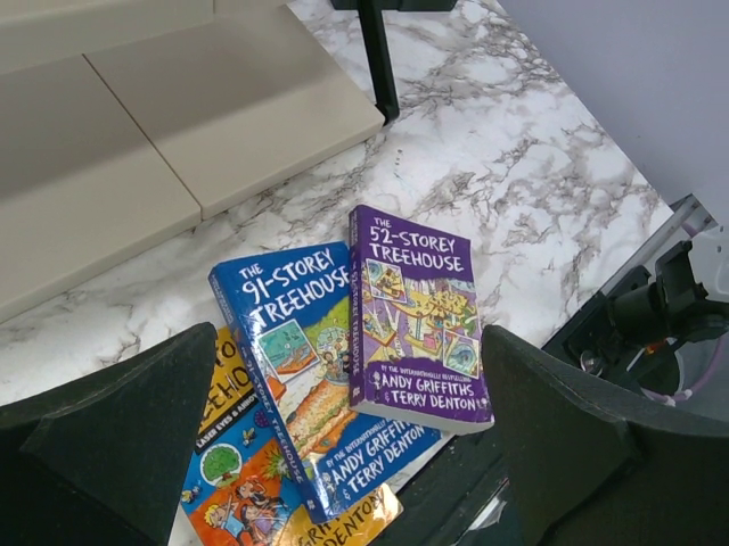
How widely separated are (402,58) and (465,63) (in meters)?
0.10

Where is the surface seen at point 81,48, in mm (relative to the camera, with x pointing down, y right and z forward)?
(-96, -119, 183)

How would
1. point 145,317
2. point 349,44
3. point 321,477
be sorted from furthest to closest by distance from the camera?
point 349,44 → point 145,317 → point 321,477

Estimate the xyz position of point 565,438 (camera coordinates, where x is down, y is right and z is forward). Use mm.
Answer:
(31, 39, 86)

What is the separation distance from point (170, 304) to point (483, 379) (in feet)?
0.91

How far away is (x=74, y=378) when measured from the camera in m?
0.32

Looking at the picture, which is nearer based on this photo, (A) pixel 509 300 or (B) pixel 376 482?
(B) pixel 376 482

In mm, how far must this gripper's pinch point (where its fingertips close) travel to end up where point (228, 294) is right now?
205

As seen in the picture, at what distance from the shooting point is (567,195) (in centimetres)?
60.3

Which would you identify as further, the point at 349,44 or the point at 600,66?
the point at 600,66

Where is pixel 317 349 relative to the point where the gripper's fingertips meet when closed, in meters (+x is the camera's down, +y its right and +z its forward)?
(0.036, -0.033, 0.196)

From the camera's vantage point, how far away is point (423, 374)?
1.206 ft

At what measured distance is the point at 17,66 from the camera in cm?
17.2

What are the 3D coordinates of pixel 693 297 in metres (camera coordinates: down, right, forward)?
(0.018, 0.306, 0.415)

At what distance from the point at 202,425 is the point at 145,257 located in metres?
0.15

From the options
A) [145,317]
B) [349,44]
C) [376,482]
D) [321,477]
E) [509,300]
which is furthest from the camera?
[349,44]

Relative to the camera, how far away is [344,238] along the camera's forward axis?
0.45m

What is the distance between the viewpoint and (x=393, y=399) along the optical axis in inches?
13.21

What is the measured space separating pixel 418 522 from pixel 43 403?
1.172 ft

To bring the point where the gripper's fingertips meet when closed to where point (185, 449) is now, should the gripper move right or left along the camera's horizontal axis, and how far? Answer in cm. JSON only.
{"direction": "left", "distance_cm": 4.4}

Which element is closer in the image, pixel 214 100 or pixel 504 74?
pixel 214 100

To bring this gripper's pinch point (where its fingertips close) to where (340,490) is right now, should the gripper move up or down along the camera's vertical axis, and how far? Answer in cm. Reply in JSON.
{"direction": "down", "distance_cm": 12.6}

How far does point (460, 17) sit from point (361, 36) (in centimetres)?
19.7

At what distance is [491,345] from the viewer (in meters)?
0.14

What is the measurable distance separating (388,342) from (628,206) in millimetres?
483

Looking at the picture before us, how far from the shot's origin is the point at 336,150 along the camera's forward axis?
18.43 inches

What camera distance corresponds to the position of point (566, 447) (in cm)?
8.6
